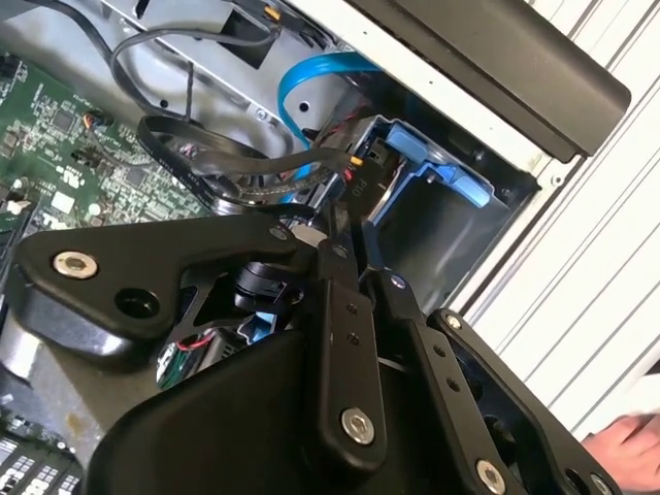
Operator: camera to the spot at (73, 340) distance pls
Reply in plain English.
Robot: The z-distance from the camera to the spot at (73, 340) is 6.5 centimetres.
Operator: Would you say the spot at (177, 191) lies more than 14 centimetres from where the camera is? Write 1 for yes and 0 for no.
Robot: 1
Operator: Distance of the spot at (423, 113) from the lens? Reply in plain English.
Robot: From the viewpoint of this photo, the spot at (423, 113) is 16.4 centimetres away.
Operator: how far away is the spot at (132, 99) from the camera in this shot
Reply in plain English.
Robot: From where the picture was taken, the spot at (132, 99) is about 29.1 centimetres away.
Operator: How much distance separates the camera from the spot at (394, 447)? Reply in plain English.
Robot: The camera sees the spot at (394, 447) at a depth of 7.3 centimetres.
